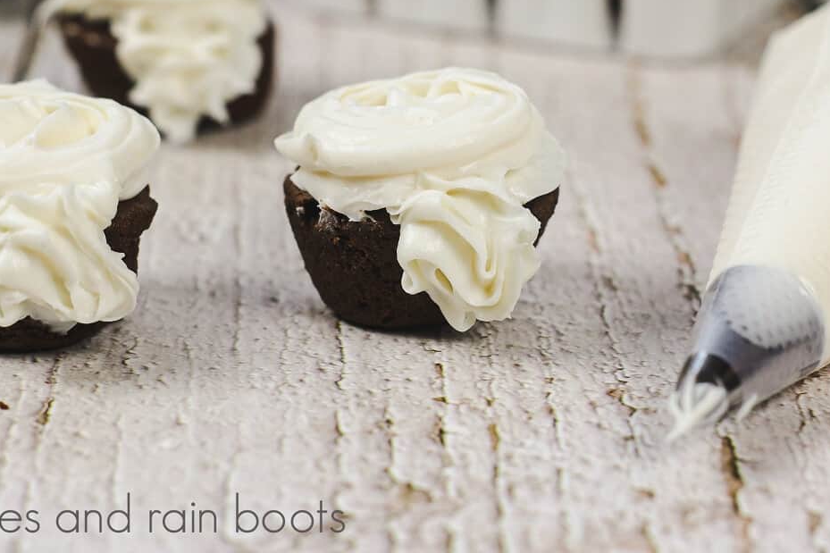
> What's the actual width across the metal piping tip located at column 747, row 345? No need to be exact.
2 cm
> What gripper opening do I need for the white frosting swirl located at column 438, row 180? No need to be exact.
4 cm
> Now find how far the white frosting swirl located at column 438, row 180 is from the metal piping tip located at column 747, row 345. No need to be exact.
6 cm
